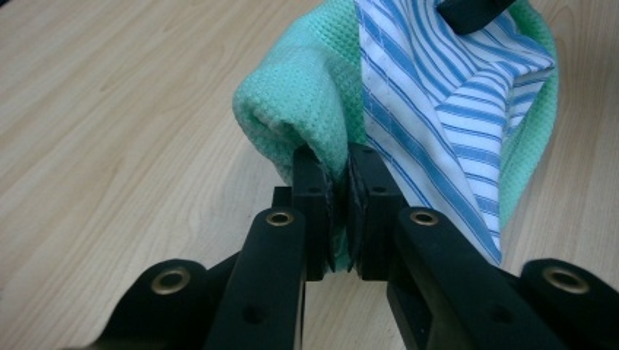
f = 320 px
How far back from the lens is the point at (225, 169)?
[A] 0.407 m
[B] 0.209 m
B

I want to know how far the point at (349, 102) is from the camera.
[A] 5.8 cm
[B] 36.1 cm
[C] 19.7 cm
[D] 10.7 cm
D

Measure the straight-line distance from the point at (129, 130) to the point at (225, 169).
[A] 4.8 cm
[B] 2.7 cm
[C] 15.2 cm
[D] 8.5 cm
D

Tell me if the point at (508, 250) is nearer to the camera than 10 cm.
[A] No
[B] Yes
A

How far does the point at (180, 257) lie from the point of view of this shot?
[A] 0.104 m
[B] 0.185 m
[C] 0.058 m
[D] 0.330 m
B

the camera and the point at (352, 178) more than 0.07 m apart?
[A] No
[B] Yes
B

